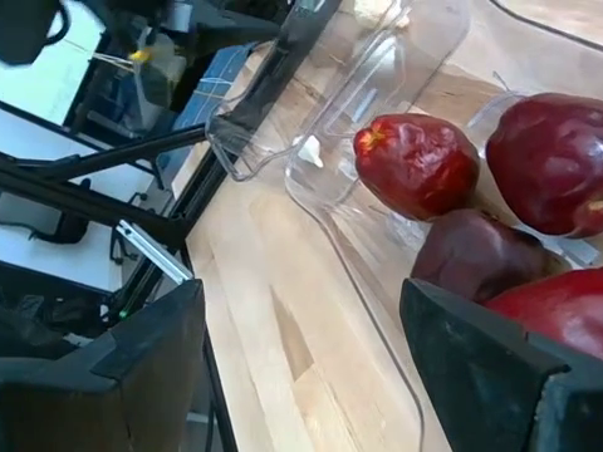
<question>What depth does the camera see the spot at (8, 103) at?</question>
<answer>That's 2.642 meters.</answer>
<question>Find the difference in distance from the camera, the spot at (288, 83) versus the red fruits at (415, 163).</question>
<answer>Roughly 0.313 meters.</answer>
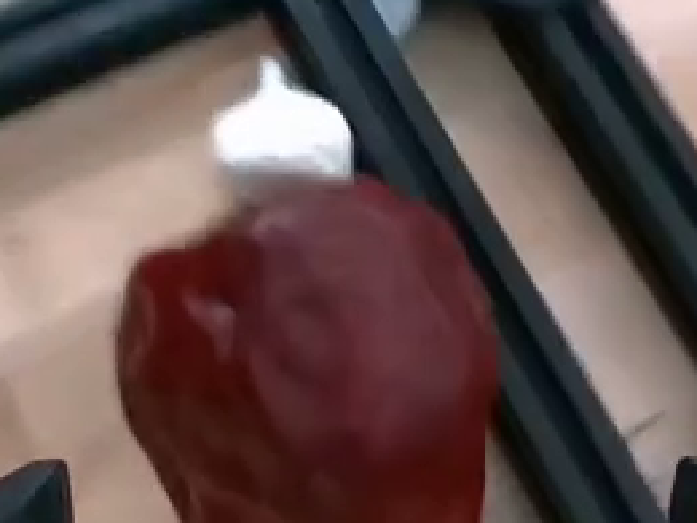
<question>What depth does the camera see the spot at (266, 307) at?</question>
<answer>That's 0.143 meters.</answer>
